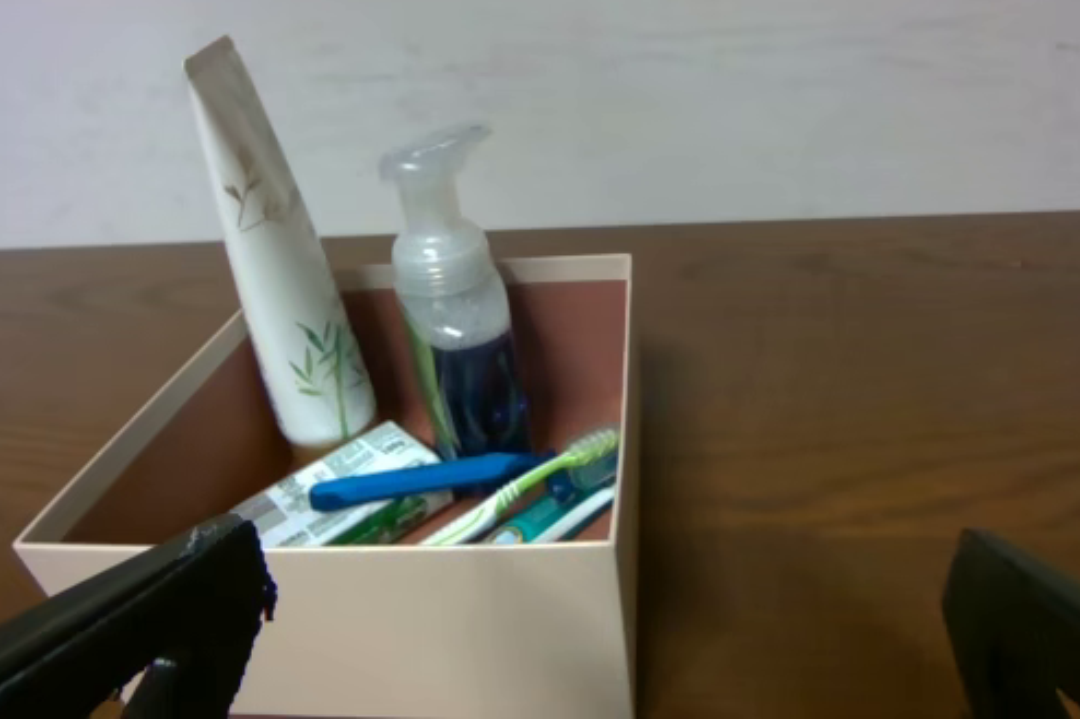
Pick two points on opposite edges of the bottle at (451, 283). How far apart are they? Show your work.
True span ≈ 13.8 cm
Edges: (431, 137), (476, 453)
Span in the image = √((476 - 431)² + (453 - 137)²) = 319 px
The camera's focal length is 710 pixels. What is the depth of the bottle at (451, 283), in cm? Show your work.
Distance = focal length × true span / span in the image = 710 × 13.8 / 319 = 30.7 cm
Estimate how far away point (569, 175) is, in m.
0.59
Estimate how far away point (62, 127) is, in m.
0.62
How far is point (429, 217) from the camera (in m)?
0.28
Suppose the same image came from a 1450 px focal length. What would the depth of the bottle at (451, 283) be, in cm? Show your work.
Distance = focal length × true span / span in the image = 1450 × 13.8 / 319 = 62.7 cm
